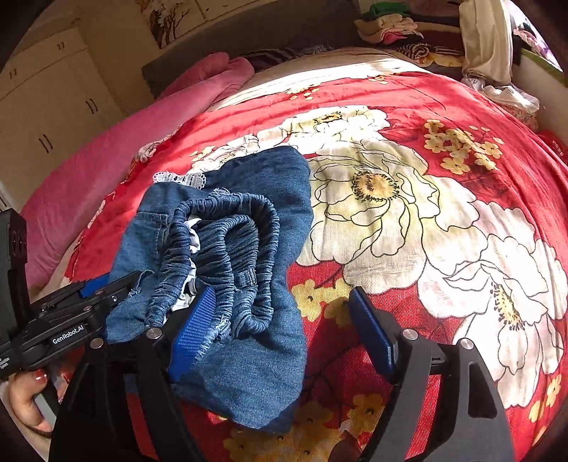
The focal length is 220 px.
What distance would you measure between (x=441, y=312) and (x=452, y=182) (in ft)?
0.384

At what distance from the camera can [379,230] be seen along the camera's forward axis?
0.139 metres

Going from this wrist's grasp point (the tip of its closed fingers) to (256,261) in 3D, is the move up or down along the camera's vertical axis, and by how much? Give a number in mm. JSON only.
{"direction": "up", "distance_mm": 21}

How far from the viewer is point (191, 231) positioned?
135mm

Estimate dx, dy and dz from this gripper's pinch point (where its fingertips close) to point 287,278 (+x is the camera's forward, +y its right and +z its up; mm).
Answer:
(11, 3, 7)

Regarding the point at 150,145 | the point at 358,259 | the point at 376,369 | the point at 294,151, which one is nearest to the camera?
the point at 376,369

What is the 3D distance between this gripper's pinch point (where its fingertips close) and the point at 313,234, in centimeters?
5.2

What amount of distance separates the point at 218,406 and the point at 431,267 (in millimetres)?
139

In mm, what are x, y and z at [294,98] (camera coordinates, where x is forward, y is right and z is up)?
(392, 27, 281)

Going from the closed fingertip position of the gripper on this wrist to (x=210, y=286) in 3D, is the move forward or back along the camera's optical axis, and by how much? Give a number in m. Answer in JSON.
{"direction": "back", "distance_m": 0.021}

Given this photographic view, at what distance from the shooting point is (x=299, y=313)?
11.2 cm

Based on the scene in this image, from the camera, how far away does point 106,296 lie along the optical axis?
4.45 inches

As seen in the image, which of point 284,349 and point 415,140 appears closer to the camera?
point 284,349

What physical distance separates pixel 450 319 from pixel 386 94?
1.186 feet

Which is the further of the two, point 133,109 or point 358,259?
point 133,109

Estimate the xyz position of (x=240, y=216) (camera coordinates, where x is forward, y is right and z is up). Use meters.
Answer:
(0.138, -0.027, 0.011)

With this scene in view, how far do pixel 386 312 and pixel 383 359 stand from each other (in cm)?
2.4

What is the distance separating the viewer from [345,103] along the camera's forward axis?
29.7 centimetres

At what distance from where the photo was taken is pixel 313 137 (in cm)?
24.4

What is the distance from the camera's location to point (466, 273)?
9.5 centimetres

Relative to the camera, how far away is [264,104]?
42.9 cm

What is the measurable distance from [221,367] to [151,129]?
0.712 m

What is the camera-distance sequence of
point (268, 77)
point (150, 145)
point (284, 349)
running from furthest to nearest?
point (268, 77)
point (150, 145)
point (284, 349)

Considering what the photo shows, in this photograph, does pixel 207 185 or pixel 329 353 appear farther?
pixel 207 185

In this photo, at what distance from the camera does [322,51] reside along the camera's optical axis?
3.768 ft

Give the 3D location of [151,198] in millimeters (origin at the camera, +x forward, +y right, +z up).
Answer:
(180, -125, 34)

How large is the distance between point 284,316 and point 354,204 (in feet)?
0.337
